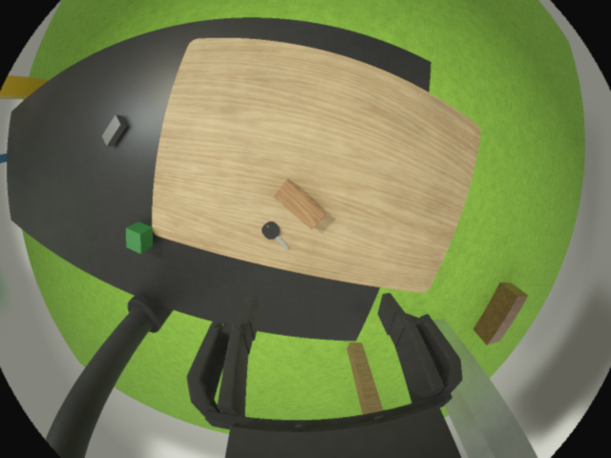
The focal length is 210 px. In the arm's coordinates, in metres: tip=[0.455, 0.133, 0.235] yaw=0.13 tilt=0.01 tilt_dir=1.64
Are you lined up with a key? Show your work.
Key: at (273, 233)
Spot straight below the gripper: (310, 240)
Gap right in the image ≈ -0.051 m
Gap up in the image ≈ 0.013 m
Image right, in the arm's axes = (cos(yaw), sin(yaw)) = (cos(0.13), sin(0.13)) = (0.992, 0.130)
Image up, in the arm's axes = (-sin(yaw), cos(yaw)) = (-0.130, 0.992)
Move = gap right * image right + gap up * image up = -0.051 * (0.992, 0.130) + 0.013 * (-0.130, 0.992) = (-0.052, 0.006) m
Goal = tip + move = (0.455, 0.133) + (-0.052, 0.006) = (0.403, 0.139) m
Length of the move = sqrt((-0.052)^2 + 0.006^2) = 0.052 m
Lined up (within 0.02 m)? 0.052 >= 0.02, so no
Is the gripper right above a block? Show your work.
Block: at (299, 203)
Spot straight below the gripper: (310, 240)
Gap right in the image ≈ -0.016 m
Gap up in the image ≈ 0.057 m
Image right, in the arm's axes = (cos(yaw), sin(yaw)) = (cos(0.13), sin(0.13)) = (0.992, 0.130)
Image up, in the arm's axes = (-sin(yaw), cos(yaw)) = (-0.130, 0.992)
Move = gap right * image right + gap up * image up = -0.016 * (0.992, 0.130) + 0.057 * (-0.130, 0.992) = (-0.023, 0.054) m
Goal = tip + move = (0.455, 0.133) + (-0.023, 0.054) = (0.432, 0.187) m
Length of the move = sqrt((-0.023)^2 + 0.054^2) = 0.059 m
Lined up (within 0.02 m)? 0.059 >= 0.02, so no
